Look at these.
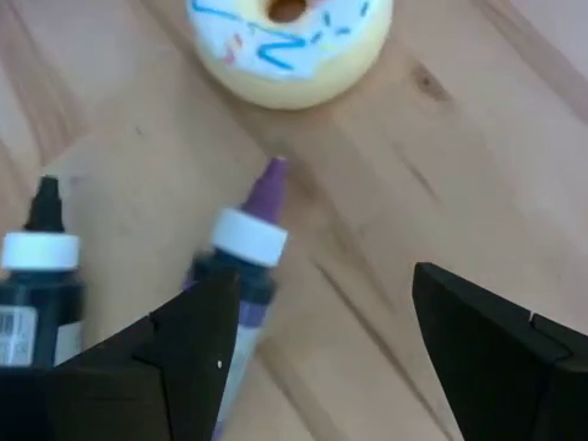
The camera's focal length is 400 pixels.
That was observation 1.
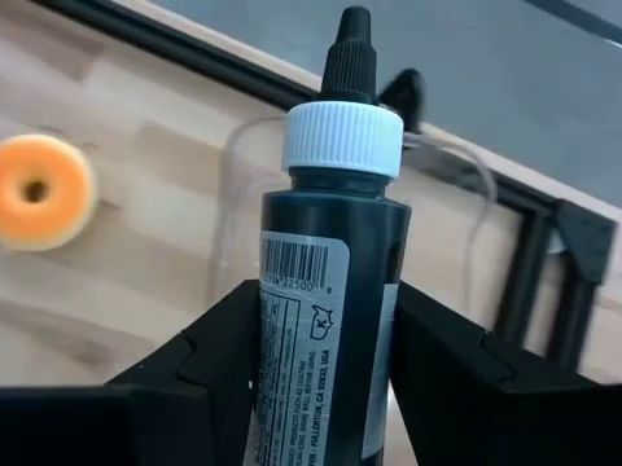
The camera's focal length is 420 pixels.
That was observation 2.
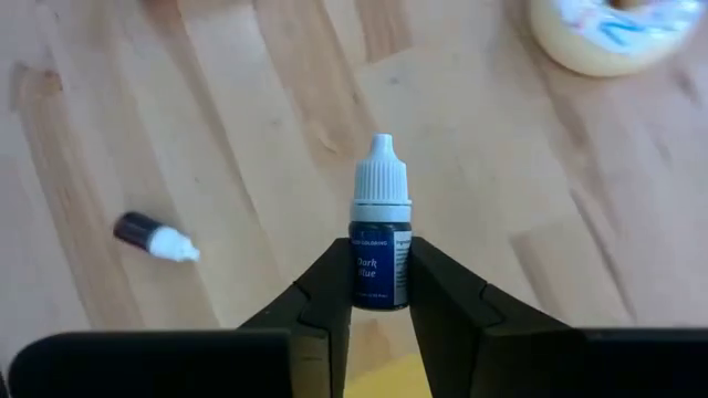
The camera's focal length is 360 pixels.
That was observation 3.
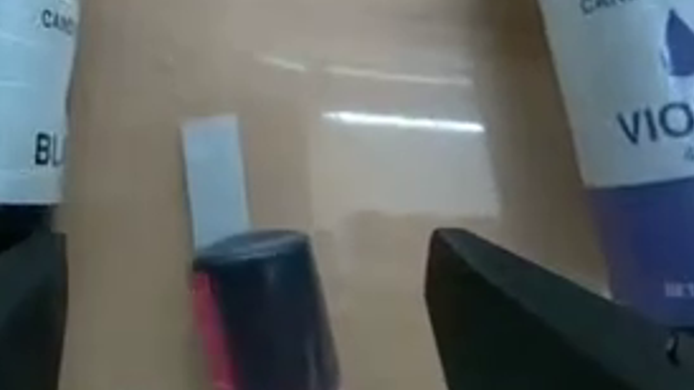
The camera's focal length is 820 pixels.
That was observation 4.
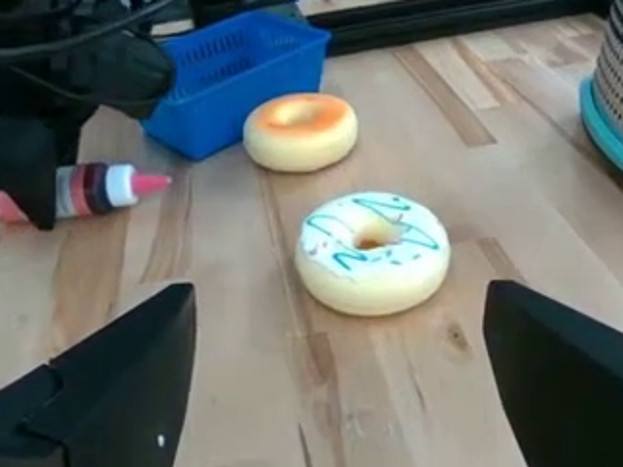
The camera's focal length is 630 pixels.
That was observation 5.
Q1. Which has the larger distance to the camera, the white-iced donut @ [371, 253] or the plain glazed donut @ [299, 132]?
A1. plain glazed donut

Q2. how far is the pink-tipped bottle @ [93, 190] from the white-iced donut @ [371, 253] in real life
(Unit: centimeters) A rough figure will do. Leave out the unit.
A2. 20

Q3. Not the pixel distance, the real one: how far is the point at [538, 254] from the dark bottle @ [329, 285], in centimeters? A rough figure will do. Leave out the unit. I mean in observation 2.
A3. 36

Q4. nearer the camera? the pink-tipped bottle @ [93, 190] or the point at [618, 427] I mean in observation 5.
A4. point at [618, 427]

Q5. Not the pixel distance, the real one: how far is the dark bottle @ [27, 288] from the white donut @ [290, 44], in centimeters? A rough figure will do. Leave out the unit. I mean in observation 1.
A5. 14

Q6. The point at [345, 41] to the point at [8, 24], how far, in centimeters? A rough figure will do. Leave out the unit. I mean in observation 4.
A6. 6

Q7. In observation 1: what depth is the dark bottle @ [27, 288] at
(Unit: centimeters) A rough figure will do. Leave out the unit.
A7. 15

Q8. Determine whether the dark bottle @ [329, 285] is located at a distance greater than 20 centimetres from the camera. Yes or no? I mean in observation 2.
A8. no

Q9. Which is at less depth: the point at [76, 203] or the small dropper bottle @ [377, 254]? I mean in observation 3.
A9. small dropper bottle @ [377, 254]

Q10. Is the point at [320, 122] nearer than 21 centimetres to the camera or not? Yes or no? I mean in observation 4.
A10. yes

